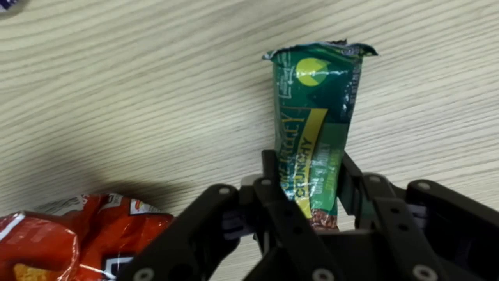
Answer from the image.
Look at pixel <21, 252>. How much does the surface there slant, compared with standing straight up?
roughly 71°
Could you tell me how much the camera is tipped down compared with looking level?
roughly 63°
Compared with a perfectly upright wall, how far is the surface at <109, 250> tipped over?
roughly 42°
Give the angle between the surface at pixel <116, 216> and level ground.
roughly 60°
